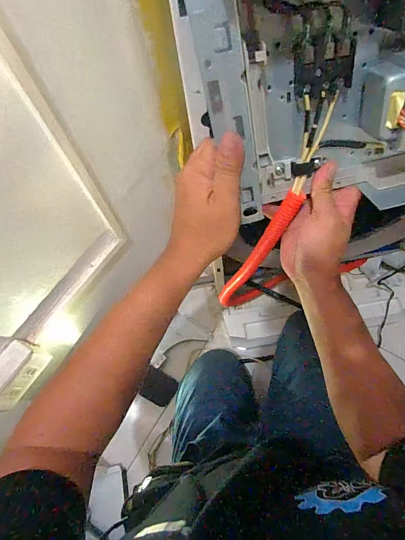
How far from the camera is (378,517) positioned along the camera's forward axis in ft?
1.026

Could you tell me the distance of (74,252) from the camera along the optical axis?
664 millimetres

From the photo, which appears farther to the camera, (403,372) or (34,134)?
(403,372)

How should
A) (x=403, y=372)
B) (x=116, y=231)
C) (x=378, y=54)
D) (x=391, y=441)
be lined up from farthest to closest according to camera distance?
1. (x=403, y=372)
2. (x=116, y=231)
3. (x=391, y=441)
4. (x=378, y=54)

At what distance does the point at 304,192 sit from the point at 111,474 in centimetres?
82.7

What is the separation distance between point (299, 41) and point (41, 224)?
19.03 inches

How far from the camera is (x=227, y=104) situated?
27.1 cm

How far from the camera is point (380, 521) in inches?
12.19

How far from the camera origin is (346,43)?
0.253 meters

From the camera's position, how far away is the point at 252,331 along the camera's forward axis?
2.870ft

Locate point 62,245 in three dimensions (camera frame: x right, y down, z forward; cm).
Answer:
(-25.4, -4.2, 63.6)

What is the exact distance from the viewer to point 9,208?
524mm

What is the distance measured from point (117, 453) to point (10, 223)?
621 mm

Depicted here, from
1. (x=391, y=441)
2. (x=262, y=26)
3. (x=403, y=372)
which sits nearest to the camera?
(x=262, y=26)

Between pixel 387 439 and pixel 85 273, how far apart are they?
629mm

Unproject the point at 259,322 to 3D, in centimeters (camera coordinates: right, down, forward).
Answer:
(16.5, 15.0, 86.7)

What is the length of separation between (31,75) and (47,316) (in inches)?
16.76

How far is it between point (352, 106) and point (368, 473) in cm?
39.5

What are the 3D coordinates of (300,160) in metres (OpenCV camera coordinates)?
(0.103, -0.111, 0.327)

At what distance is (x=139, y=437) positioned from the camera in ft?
2.783

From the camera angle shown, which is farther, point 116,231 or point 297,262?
point 116,231

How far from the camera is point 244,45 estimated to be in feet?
0.811

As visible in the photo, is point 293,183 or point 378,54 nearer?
point 378,54
